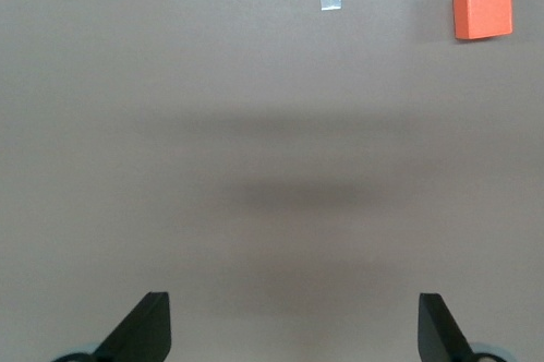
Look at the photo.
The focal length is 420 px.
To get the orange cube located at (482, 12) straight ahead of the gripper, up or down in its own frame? Go up.
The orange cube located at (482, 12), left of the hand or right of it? Right, I think.
